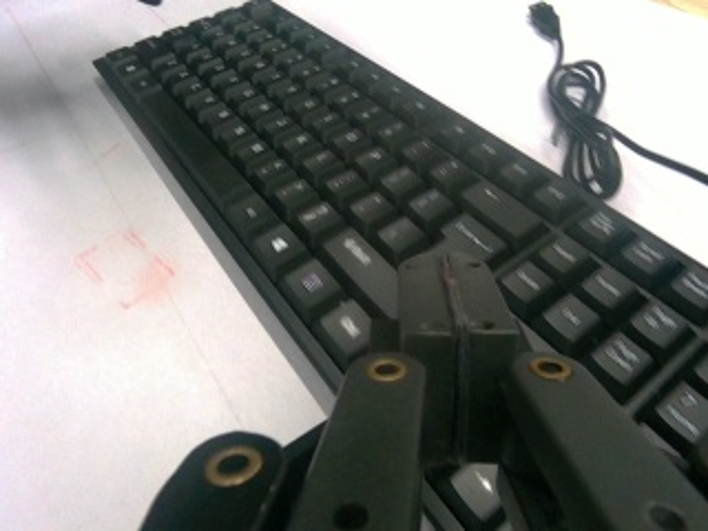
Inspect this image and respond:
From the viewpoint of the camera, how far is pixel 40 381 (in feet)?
0.592

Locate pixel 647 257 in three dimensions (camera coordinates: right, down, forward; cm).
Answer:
(10.2, -0.3, 15.9)

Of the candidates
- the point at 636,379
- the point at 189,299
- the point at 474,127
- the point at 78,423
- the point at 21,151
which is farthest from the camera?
the point at 21,151

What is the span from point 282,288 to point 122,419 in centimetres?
6.8

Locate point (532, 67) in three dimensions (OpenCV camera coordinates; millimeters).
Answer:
(112, -125, 292)

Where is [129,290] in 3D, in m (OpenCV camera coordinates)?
(-0.091, 0.010, 0.205)

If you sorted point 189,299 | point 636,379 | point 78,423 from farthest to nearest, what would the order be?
1. point 189,299
2. point 78,423
3. point 636,379

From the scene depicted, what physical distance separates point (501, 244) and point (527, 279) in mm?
17

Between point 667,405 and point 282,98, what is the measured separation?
21.7 cm

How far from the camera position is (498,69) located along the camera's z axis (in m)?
0.294

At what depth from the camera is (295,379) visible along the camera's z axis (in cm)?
16.9

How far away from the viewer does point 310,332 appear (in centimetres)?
16.5

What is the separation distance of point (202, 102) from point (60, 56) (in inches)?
6.71

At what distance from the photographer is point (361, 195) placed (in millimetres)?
200

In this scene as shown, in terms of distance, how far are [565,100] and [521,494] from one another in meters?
0.239

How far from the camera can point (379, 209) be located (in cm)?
19.0

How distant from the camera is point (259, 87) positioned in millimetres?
268

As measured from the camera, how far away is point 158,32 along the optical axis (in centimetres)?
37.1

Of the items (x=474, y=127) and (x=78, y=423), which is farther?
(x=474, y=127)

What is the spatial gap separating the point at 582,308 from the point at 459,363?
0.092 m

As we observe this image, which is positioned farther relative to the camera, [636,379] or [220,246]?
[220,246]

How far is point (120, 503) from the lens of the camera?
0.149 metres
